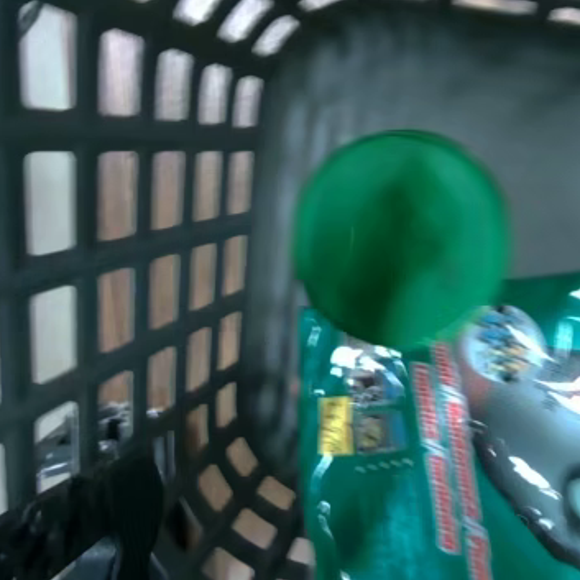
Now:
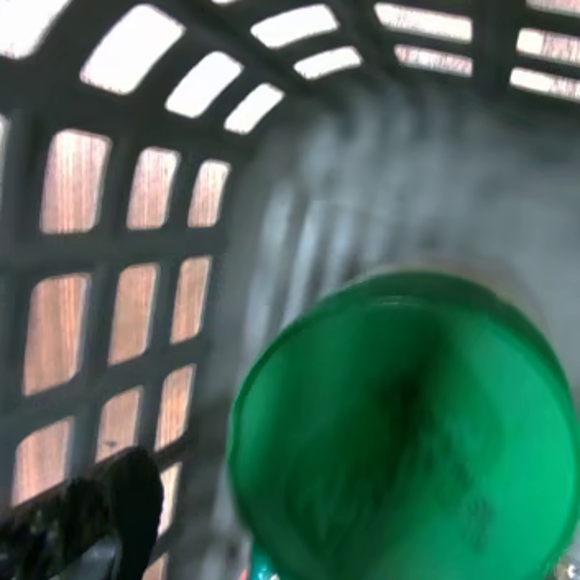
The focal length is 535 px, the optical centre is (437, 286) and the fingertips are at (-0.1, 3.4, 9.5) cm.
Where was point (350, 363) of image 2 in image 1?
[362, 181]
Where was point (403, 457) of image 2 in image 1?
[398, 237]
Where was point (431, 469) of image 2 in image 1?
[414, 241]
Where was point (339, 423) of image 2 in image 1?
[358, 220]
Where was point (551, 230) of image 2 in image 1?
[498, 117]
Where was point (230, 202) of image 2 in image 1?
[262, 111]
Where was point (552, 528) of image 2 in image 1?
[491, 274]
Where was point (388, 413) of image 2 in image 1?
[386, 209]
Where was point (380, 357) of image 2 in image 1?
[380, 175]
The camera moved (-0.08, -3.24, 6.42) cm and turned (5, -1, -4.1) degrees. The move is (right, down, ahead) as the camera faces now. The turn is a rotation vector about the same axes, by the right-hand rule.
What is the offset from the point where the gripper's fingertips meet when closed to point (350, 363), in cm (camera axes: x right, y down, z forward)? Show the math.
Same point in image 1: (362, 181)
Lens distortion: small
Without the rotation = (362, 181) rotated by (-5, 1, 4.1) degrees = (378, 224)
Disparity in y = 224 - 363 = -139 px
Pixels from centre = 224 - 286 = -62 px
Depth = (focal length × move down - pixels from centre × move ahead) / disparity = (535 × (-3.24) - (-62) × 6.42) / (-139) = (-1733.4 - (-398.04)) / (-139) = -1335.36 / (-139) = 9.6 cm
Right of the camera = (x - centre x) × depth / focal length = (350 - 437) × 9.6 / 535 = -1.6 cm
Down from the camera = (y - centre y) × depth / focal length = (363 - 286) × 9.6 / 535 = 1.4 cm
Offset = (right, down, depth) - fingertips = (-1.6, 1.4, 9.6) - (-0.1, 3.4, 9.5) = (-1.5, -2.0, 0.1) cm
Would closing now pinch that exact spot? maybe
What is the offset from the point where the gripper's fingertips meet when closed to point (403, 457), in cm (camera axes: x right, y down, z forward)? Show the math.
Same point in image 1: (398, 237)
Lens distortion: small
Without the rotation = (398, 237) rotated by (-5, 1, 4.1) degrees = (409, 282)
Disparity in y = 282 - 457 = -175 px
Pixels from centre = 282 - 286 = -4 px
Depth = (focal length × move down - pixels from centre × move ahead) / disparity = (535 × (-3.24) - (-4) × 6.42) / (-175) = (-1733.4 - (-25.68)) / (-175) = -1707.72 / (-175) = 9.8 cm
Right of the camera = (x - centre x) × depth / focal length = (403 - 437) × 9.8 / 535 = -0.6 cm
Down from the camera = (y - centre y) × depth / focal length = (457 - 286) × 9.8 / 535 = 3.1 cm
Offset = (right, down, depth) - fingertips = (-0.6, 3.1, 9.8) - (-0.1, 3.4, 9.5) = (-0.5, -0.3, 0.3) cm
Would closing now pinch that exact spot? yes
